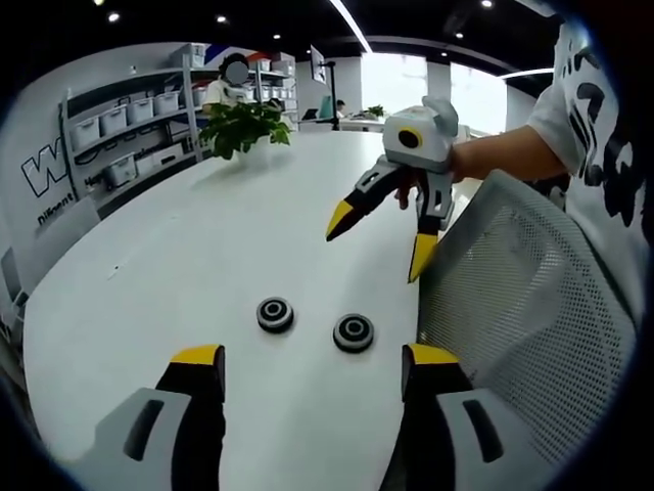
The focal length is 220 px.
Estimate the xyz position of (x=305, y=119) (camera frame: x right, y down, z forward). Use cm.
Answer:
(-17.5, -130.1, 189.6)

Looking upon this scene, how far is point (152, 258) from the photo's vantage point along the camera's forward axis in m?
0.358

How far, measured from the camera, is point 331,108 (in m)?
1.779

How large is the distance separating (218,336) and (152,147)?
2.974m

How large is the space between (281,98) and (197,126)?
1.905 metres

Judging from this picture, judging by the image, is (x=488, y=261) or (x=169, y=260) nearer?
(x=488, y=261)

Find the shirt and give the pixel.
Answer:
(597, 123)

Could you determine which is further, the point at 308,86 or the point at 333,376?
the point at 308,86

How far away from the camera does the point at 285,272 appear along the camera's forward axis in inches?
12.39

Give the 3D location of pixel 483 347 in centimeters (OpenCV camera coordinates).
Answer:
(16.6, 10.1, 16.0)

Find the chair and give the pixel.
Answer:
(520,306)

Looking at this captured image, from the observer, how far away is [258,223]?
43.8cm

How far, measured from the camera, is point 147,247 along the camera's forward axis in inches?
15.53

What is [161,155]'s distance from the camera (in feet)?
5.912

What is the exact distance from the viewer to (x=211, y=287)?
0.292m

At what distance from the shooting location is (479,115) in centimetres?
334.8

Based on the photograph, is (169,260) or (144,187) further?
(144,187)

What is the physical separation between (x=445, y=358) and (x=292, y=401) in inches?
6.10

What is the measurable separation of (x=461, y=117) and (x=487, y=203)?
5646mm
